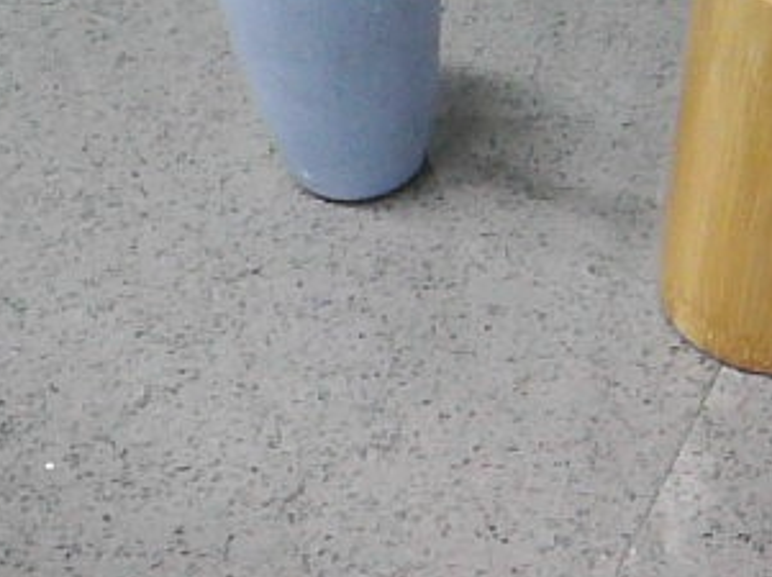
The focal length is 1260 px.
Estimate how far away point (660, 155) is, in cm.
48.0
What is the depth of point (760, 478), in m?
0.385
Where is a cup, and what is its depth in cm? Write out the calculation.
Position in the image: (334, 19)
Edges: (226, 23), (437, 23)
Apparent size = 437 − 226 = 211 px
True size ≈ 6.8 cm
Distance = focal length × true size / apparent size = 1260 × 6.8 / 211 = 40.6 cm
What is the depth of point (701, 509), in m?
0.378
